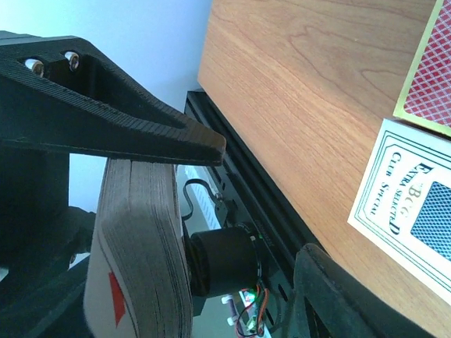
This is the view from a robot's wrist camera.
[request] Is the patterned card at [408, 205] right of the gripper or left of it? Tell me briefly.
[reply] The patterned card at [408, 205]? right.
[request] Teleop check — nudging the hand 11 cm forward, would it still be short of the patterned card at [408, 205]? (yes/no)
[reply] No
